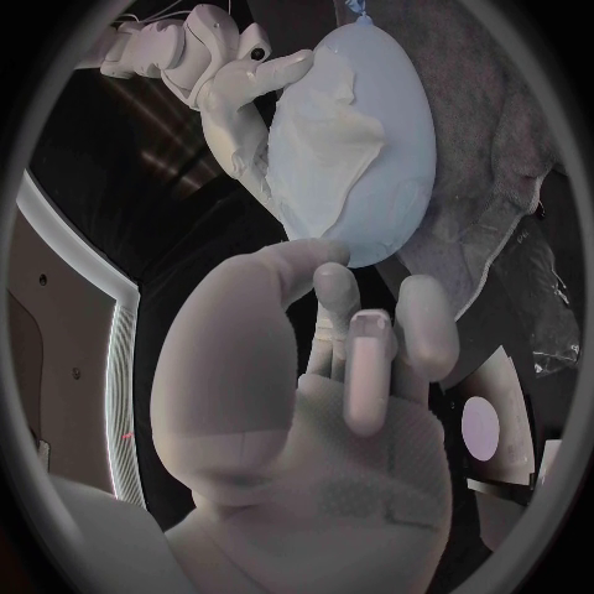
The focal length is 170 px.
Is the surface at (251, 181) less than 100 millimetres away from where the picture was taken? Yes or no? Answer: no
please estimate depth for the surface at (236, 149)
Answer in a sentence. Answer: Its depth is about 162 millimetres.
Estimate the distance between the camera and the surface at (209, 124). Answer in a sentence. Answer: It's 145 millimetres away.
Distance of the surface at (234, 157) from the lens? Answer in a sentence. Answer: I'd estimate 166 millimetres.
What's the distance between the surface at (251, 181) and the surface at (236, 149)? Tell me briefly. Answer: approx 37 millimetres
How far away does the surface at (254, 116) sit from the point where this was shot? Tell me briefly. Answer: About 169 millimetres.
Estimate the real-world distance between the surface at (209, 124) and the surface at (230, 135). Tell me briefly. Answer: About 31 millimetres, straight-line.
